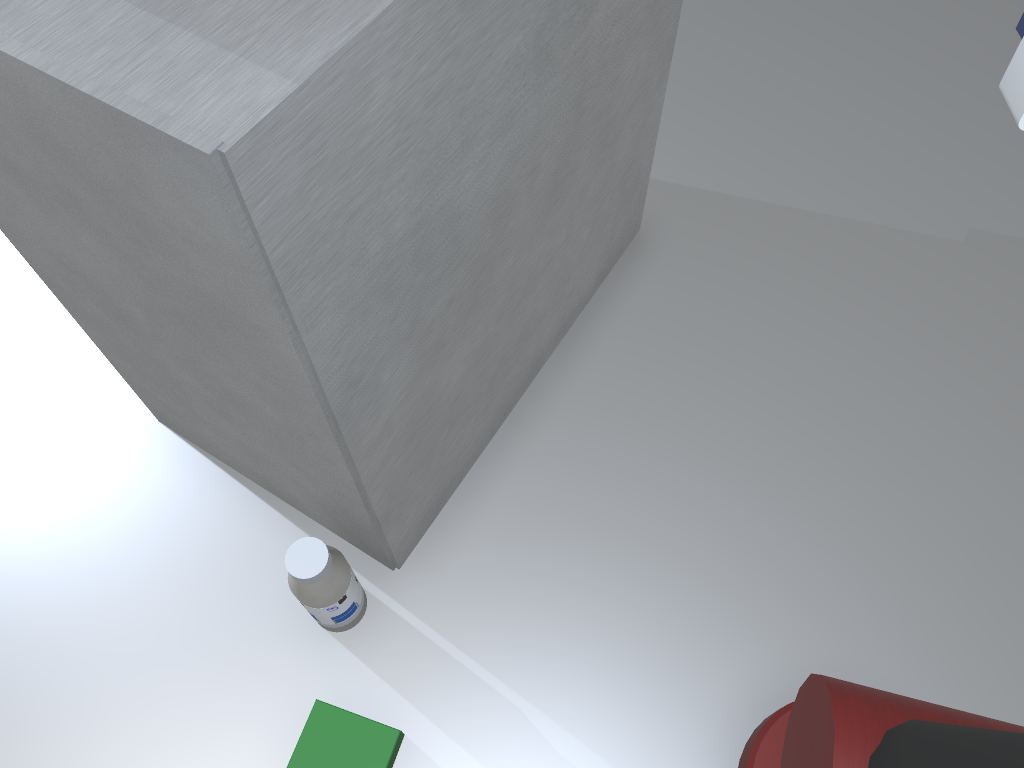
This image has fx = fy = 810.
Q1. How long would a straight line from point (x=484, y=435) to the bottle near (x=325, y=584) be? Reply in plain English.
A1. From point (x=484, y=435) to the bottle near (x=325, y=584) it is 20 centimeters.

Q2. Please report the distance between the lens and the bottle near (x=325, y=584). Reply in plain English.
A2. The distance from the camera to the bottle near (x=325, y=584) is 57 centimeters.

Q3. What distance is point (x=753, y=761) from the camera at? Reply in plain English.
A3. The distance between the camera and point (x=753, y=761) comes out to 57 centimeters.

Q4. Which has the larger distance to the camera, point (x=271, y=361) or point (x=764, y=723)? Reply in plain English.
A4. Comparing how far point (x=271, y=361) and point (x=764, y=723) are from the camera, the farther is point (x=764, y=723).

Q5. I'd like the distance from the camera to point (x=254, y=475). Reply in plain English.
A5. Point (x=254, y=475) sits 69 centimeters from the camera.

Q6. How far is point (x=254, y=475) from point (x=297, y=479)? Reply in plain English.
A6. In the real scene, point (x=254, y=475) and point (x=297, y=479) are separated by 10 centimeters, point to point.

